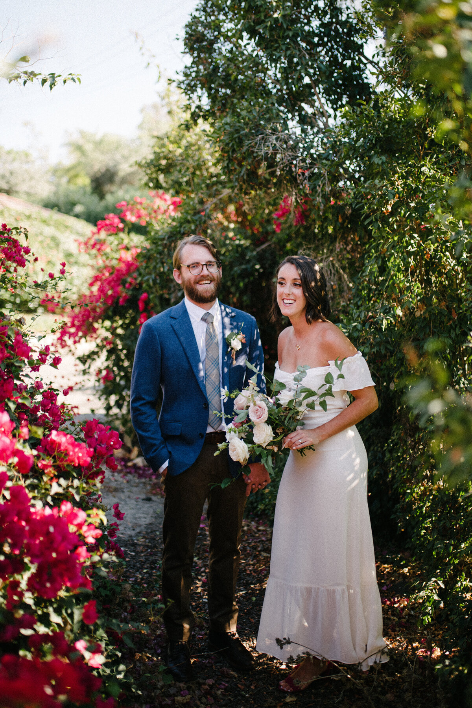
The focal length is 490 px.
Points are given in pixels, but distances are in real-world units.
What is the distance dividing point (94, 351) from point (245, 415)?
449 centimetres

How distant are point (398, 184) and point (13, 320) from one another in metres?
2.35

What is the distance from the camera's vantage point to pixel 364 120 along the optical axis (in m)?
3.32

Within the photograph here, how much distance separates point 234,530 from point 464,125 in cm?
232

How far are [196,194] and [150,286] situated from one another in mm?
1115

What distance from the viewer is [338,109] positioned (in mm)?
4500

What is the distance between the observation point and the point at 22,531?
1266mm

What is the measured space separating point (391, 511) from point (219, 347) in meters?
2.43

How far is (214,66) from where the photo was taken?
5137mm

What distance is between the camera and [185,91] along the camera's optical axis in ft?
18.0

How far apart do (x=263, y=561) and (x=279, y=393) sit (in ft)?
7.40

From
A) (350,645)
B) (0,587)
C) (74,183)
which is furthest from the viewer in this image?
(74,183)

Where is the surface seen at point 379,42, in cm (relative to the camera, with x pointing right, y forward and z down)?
(111, 380, -241)

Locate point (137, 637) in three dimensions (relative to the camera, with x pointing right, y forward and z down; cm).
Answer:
(-43, 216, 125)

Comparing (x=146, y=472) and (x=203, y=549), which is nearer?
(x=203, y=549)

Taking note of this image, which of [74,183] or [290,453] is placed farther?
[74,183]

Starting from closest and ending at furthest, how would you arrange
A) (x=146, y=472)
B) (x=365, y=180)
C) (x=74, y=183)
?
(x=365, y=180), (x=146, y=472), (x=74, y=183)

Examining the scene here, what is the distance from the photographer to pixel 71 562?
4.25 ft

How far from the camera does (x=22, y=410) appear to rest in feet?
6.84

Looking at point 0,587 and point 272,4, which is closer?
point 0,587

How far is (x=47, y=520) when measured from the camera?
4.32 feet

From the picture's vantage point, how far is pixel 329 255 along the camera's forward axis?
4.40 meters

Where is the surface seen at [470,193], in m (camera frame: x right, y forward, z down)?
(0.68, 1.42, -0.46)
